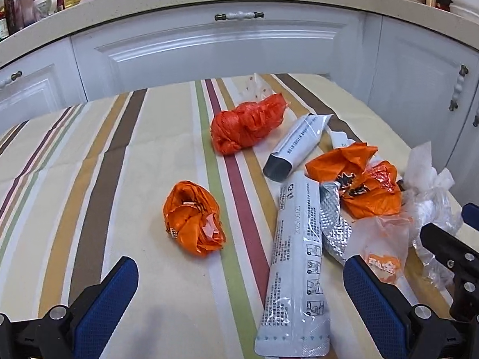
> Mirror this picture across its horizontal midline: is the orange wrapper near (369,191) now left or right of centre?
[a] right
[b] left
a
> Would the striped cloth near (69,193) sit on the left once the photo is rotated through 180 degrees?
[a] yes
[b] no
b
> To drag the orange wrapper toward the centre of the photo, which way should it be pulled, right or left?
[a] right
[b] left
b
